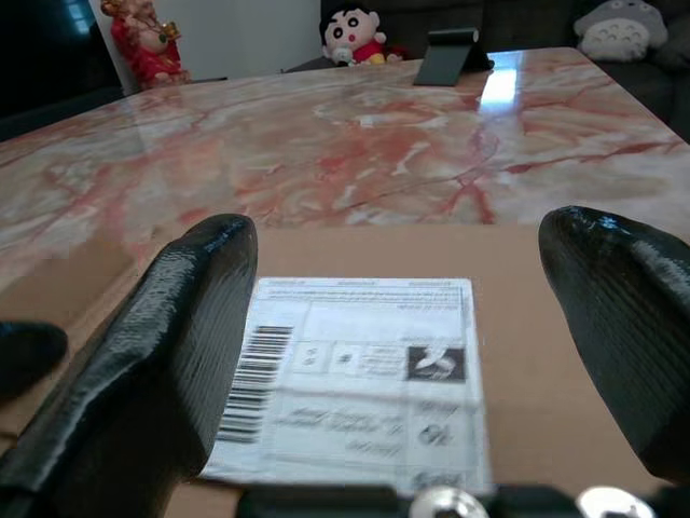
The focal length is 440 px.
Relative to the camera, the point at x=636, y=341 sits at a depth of 69 millimeters.
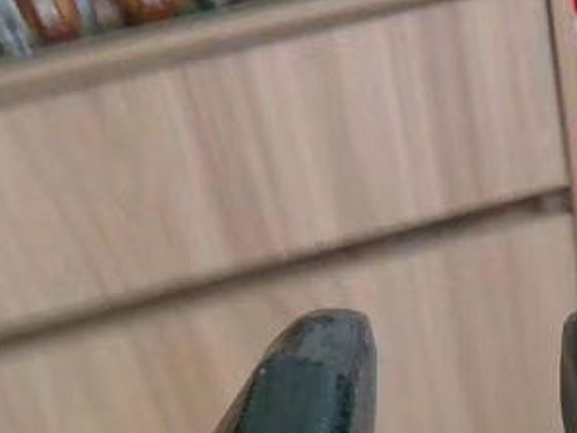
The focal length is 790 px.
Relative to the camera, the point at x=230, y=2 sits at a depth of 531 millimeters.
